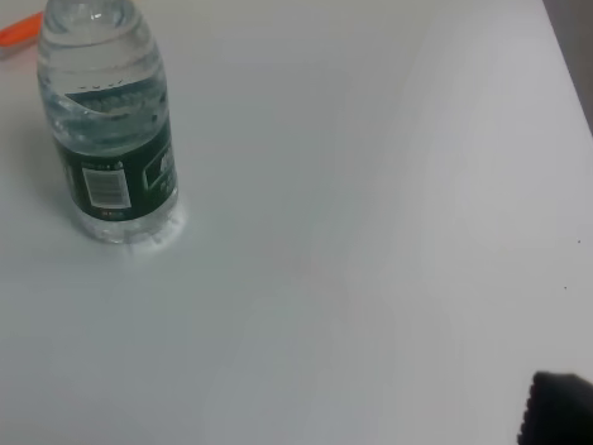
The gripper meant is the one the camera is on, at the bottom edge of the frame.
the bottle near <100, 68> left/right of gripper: left
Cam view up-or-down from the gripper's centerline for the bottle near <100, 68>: up
